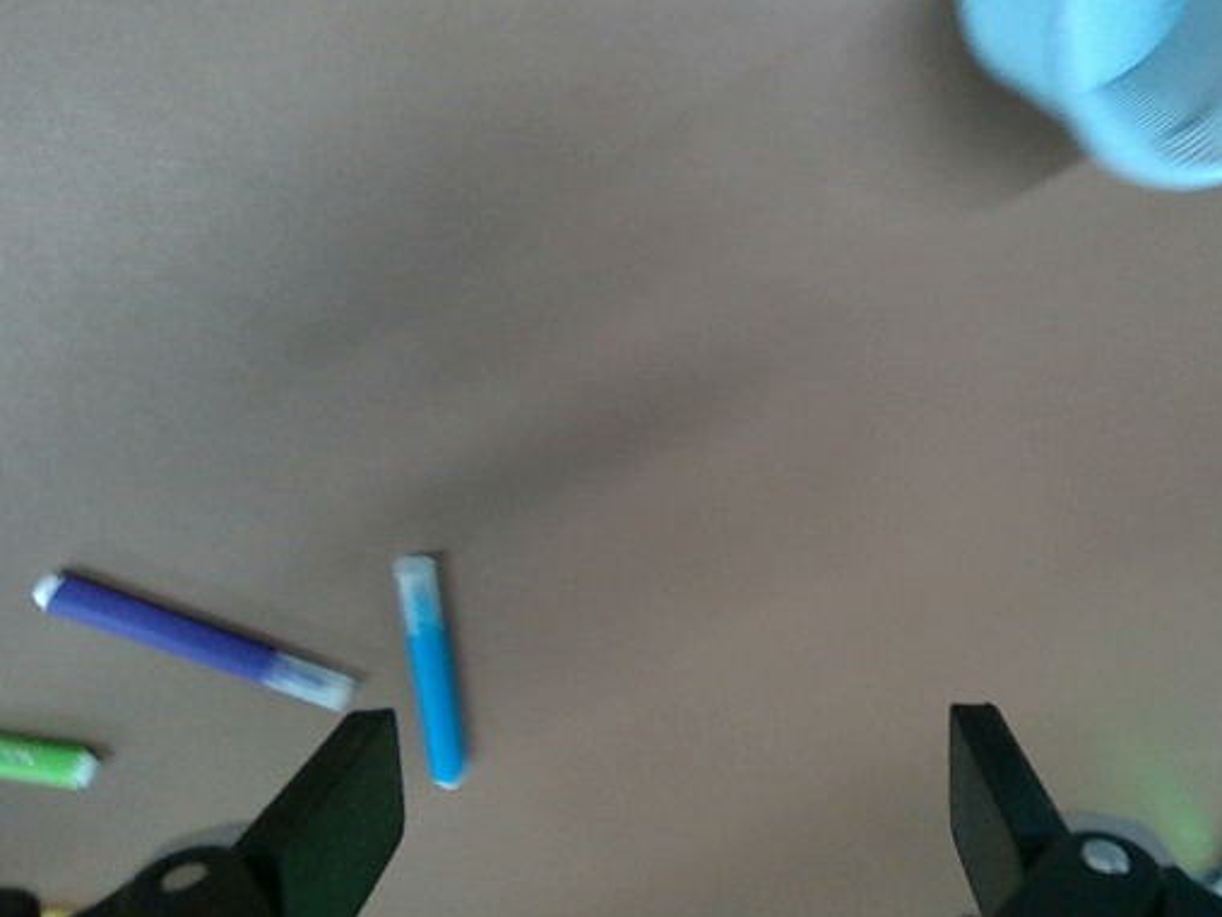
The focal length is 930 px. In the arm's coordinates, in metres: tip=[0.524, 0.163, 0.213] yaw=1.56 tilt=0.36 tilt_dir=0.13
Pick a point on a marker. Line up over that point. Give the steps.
Marker: pixel (66, 595)
Going straight down, the gripper lands at: (671, 283)
Offset right in the image ≈ -0.258 m
Offset up in the image ≈ -0.123 m
Image right, in the arm's axes = (cos(yaw), sin(yaw)) = (cos(1.56), sin(1.56)) = (0.011, 1.000)
Image up, in the arm's axes = (-sin(yaw), cos(yaw)) = (-1.000, 0.011)
Move = offset right × image right + offset up × image up = -0.258 × (0.011, 1.000) + (-0.123) × (-1.000, 0.011) = (0.120, -0.259) m
Goal = tip + move = (0.524, 0.163) + (0.120, -0.259) = (0.644, -0.096) m
Length of the move = √(0.120² + (-0.259)²) = 0.285 m
Lined up before moving (within 0.02 m)? 0.285 ≥ 0.02, so no
